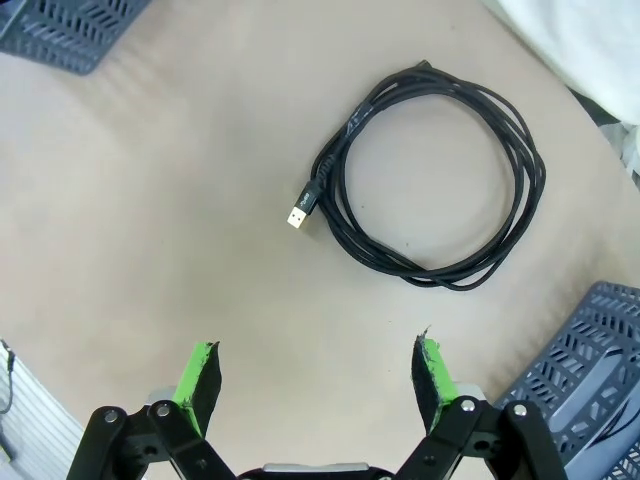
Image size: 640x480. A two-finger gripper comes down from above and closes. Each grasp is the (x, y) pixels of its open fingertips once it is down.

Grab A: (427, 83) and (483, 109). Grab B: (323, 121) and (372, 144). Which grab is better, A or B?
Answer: B

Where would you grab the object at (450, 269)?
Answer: [[324, 121], [371, 144]]

